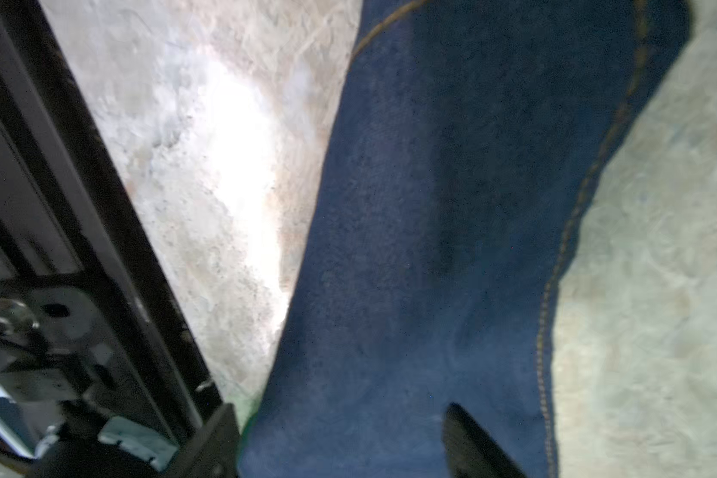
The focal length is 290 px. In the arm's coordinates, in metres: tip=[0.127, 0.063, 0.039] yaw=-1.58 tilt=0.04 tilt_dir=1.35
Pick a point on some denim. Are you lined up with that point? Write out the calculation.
Denim: pixel (500, 85)
Spot straight below the gripper: (338, 336)
Gap right in the picture ≈ 0.045 m
Gap up in the picture ≈ 0.091 m
Picture right, in the arm's axes = (cos(yaw), sin(yaw)) = (cos(-1.58), sin(-1.58)) = (-0.009, -1.000)
Picture up, in the arm's axes = (-sin(yaw), cos(yaw)) = (1.000, -0.009)
Move = gap right × picture right + gap up × picture up = 0.045 × (-0.009, -1.000) + 0.091 × (1.000, -0.009) = (0.091, -0.046) m
Goal = tip + move = (0.127, 0.063) + (0.091, -0.046) = (0.218, 0.017) m
Length of the move = √(0.091² + (-0.046)²) = 0.102 m
Lined up (within 0.02 m)? 0.102 ≥ 0.02, so no
